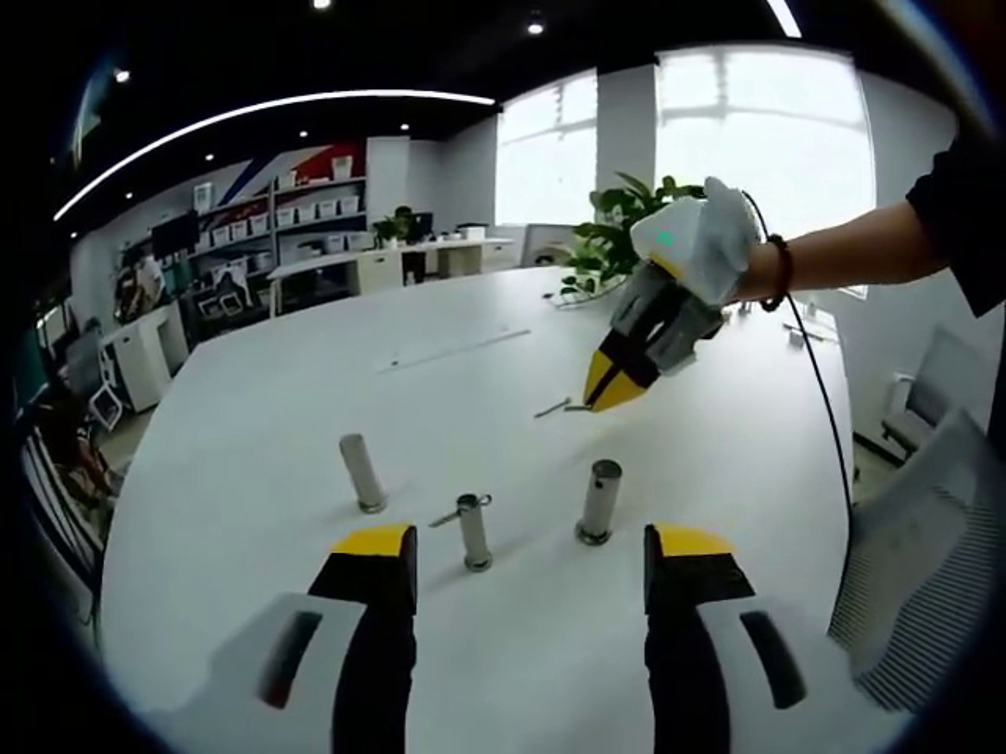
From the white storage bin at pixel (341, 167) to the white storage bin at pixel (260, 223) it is 154.7 centimeters.
